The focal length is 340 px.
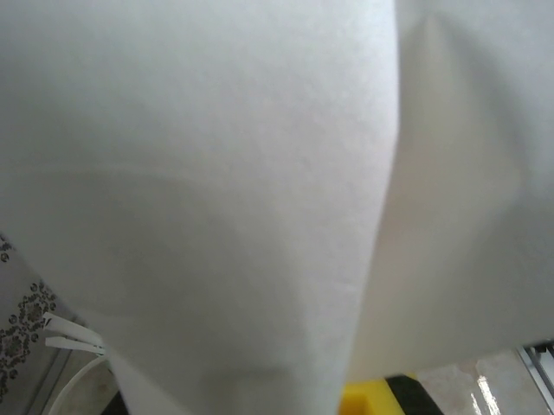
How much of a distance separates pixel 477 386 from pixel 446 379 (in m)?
0.038

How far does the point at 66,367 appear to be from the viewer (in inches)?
22.03

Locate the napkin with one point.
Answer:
(217, 173)

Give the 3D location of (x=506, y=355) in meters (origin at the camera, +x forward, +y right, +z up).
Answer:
(0.475, 0.333, -0.206)

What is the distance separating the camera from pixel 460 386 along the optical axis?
1.494ft

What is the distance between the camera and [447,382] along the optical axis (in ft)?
1.516

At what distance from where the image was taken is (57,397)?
513mm

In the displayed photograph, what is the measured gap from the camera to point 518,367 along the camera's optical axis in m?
0.463

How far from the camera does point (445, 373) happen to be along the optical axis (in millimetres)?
472

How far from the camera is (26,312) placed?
0.549 meters

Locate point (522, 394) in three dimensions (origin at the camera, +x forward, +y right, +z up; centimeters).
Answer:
(43.9, 32.7, -24.0)

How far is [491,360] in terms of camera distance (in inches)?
18.62
